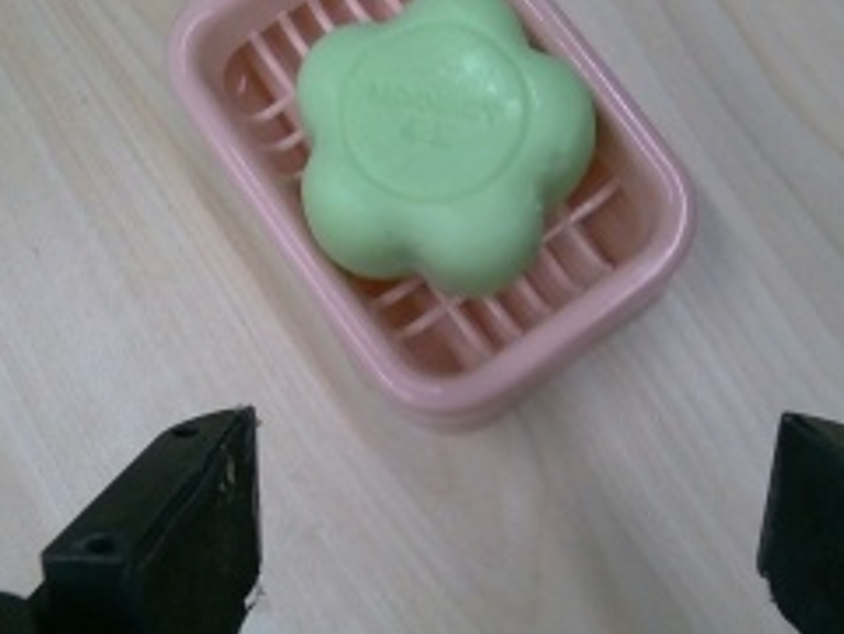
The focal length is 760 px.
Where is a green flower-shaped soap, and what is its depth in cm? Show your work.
Pixel: (446, 110)
Edges: (309, 138), (593, 138)
Size in the image = 593 - 309 = 284 px
Actual size ≈ 5.9 cm
Distance = focal length · actual size / size in the image = 760 · 5.9 / 284 = 15.8 cm
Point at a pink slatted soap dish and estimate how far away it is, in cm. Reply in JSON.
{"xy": [457, 355], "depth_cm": 17.3}
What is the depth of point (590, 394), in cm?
19.7
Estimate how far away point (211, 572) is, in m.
0.079
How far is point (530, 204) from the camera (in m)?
0.153
